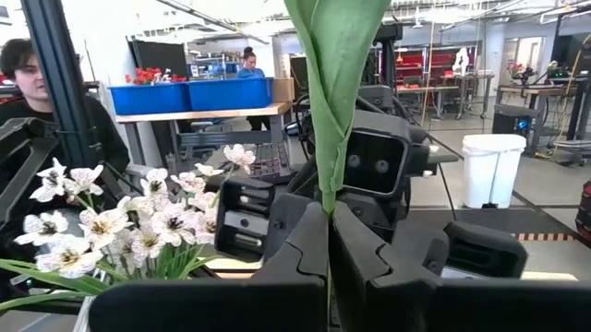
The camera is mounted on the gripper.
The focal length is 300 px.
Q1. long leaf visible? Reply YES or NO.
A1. YES.

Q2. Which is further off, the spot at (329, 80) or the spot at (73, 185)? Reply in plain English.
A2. The spot at (73, 185) is deeper.

